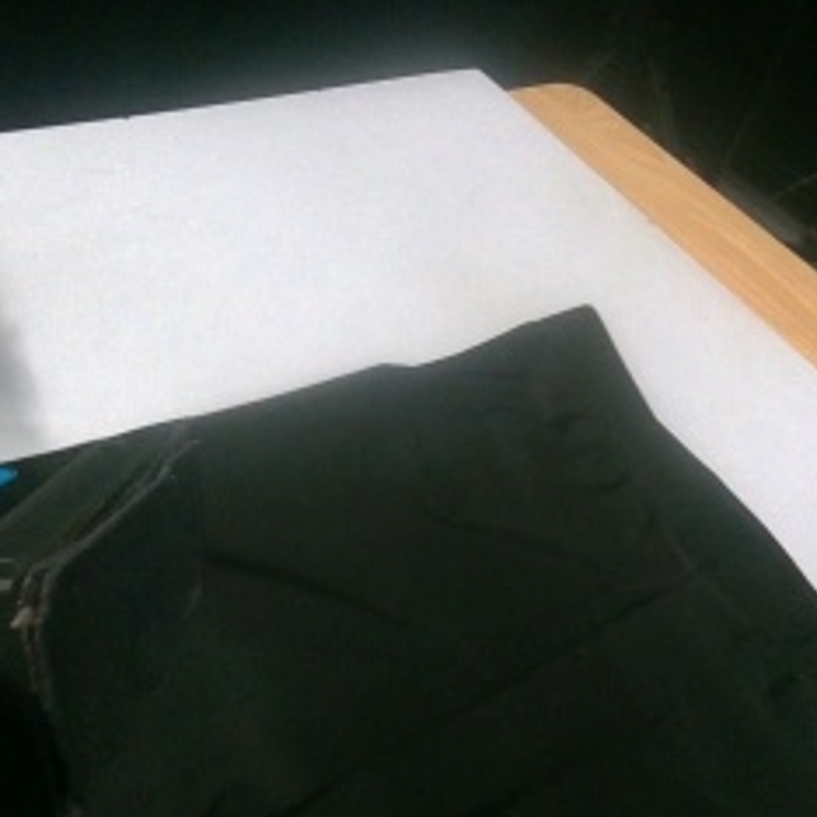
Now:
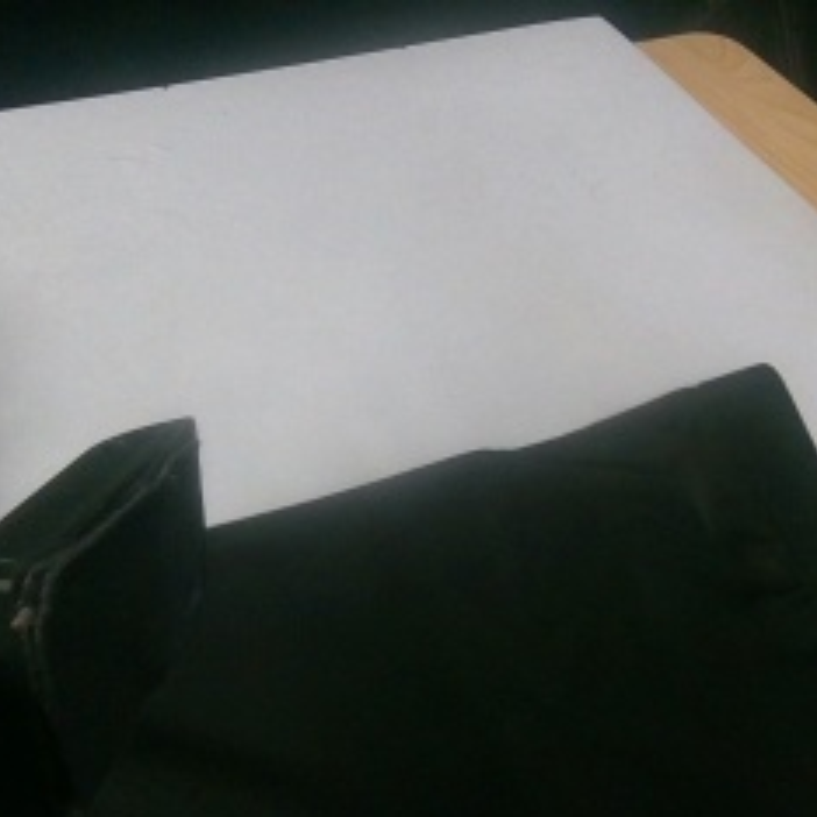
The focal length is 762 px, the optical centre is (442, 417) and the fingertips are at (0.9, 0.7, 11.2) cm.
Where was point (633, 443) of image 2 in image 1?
[495, 360]
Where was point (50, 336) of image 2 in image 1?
[42, 298]
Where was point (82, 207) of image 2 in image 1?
[64, 206]
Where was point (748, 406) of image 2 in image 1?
[576, 334]
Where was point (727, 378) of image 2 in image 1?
[561, 315]
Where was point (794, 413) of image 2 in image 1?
[608, 340]
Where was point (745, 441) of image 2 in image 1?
[574, 358]
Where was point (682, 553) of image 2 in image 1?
[529, 429]
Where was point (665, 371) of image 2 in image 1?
[519, 317]
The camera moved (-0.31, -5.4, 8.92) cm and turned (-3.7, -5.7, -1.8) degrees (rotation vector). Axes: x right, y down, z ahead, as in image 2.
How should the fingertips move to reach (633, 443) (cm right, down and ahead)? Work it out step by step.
Same point in image 1: (495, 360)
Lens distortion: small
Without the rotation = (495, 360) rotated by (3.7, 5.7, 1.8) degrees = (575, 312)
Disparity in y = 312 - 443 = -131 px
Pixels from centre = 312 - 417 = -105 px
Depth = (focal length * move down - pixels from centre * move ahead) / disparity = (762 * (-5.4) - (-105) * 8.92) / (-131) = (-4114.8 - (-936.6)) / (-131) = -3178.2 / (-131) = 24.3 cm
Right of the camera = (x - centre x) * depth / focal length = (633 - 442) * 24.3 / 762 = 6.1 cm
Down from the camera = (y - centre y) * depth / focal length = (443 - 417) * 24.3 / 762 = 0.8 cm
From the fingertips = (right, down, depth) - fingertips = (6.1, 0.8, 24.3) - (0.9, 0.7, 11.2) = (5.2, 0.1, 13.1) cm
If I closed now, would that point be between the fingertips? no
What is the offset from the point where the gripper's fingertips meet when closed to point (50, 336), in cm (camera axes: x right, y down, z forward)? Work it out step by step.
Same point in image 1: (42, 298)
Lens distortion: small
Without the rotation = (42, 298) rotated by (3.7, 5.7, 1.8) degrees = (134, 243)
Disparity in y = 243 - 336 = -93 px
Pixels from centre = 243 - 417 = -174 px
Depth = (focal length * move down - pixels from centre * move ahead) / disparity = (762 * (-5.4) - (-174) * 8.92) / (-93) = (-4114.8 - (-1552.08)) / (-93) = -2562.72 / (-93) = 27.6 cm
Right of the camera = (x - centre x) * depth / focal length = (50 - 442) * 27.6 / 762 = -14.2 cm
Down from the camera = (y - centre y) * depth / focal length = (336 - 417) * 27.6 / 762 = -2.9 cm
From the fingertips = (right, down, depth) - fingertips = (-14.2, -2.9, 27.6) - (0.9, 0.7, 11.2) = (-15.1, -3.6, 16.4) cm
If I closed now, would that point be between the fingertips? no
